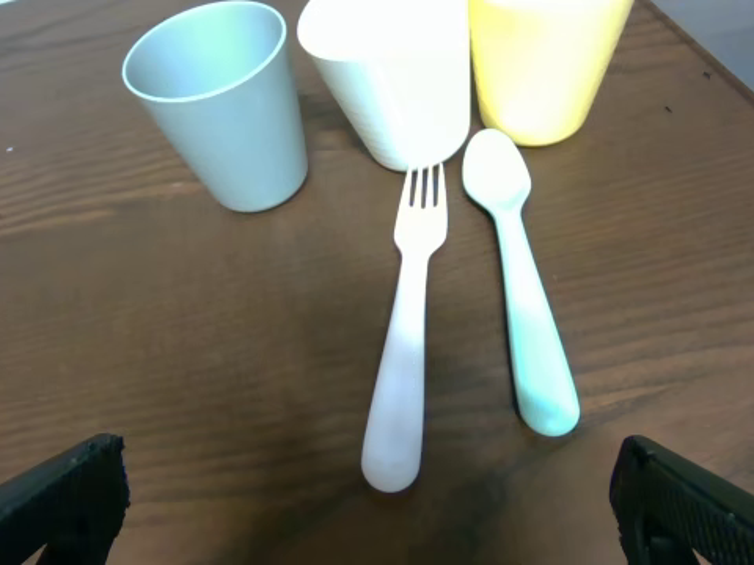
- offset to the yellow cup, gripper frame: 77mm right, 70mm up and 171mm forward
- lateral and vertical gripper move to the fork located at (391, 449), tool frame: 12mm right and 65mm down
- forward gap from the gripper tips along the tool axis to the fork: 71mm
